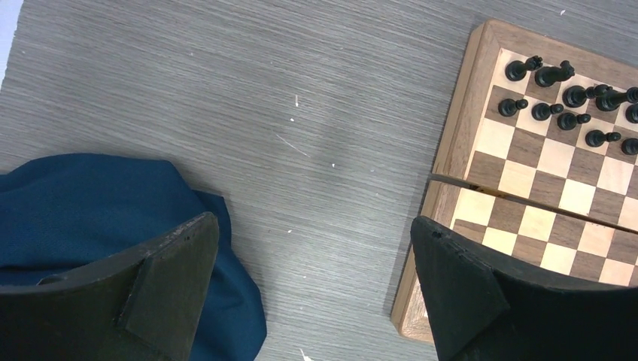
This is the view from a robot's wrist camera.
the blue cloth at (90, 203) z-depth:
22cm.
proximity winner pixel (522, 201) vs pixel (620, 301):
Pixel (620, 301).
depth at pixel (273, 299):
30cm.
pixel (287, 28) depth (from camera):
29cm.
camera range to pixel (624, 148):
29cm.
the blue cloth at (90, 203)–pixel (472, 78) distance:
31cm.
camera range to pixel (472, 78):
28cm.
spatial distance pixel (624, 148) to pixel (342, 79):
26cm.
